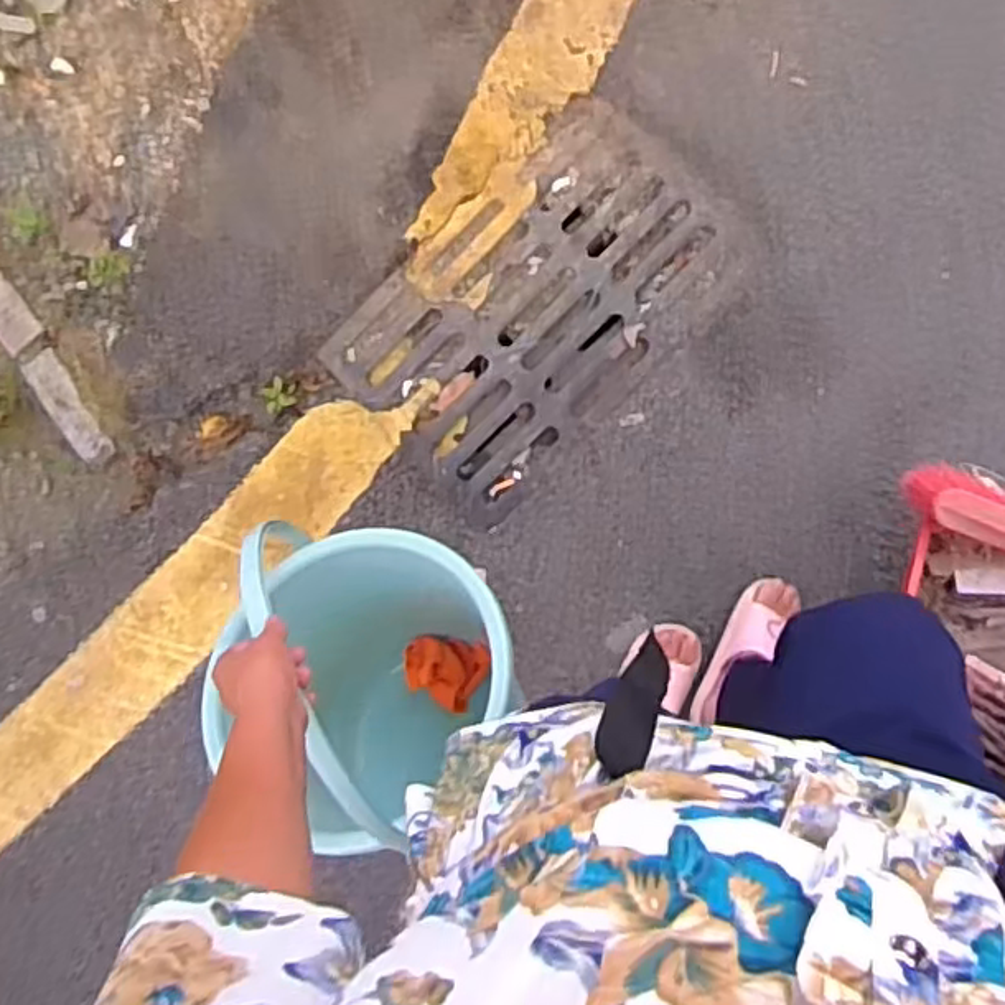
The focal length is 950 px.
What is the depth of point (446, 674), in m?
1.179
